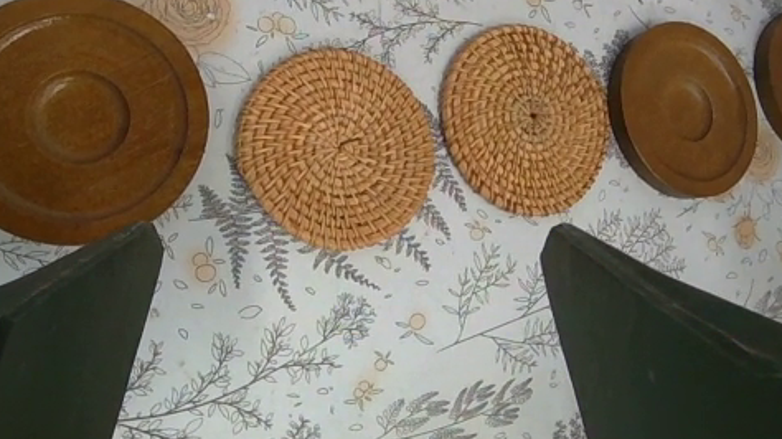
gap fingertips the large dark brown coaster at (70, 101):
0.178 m
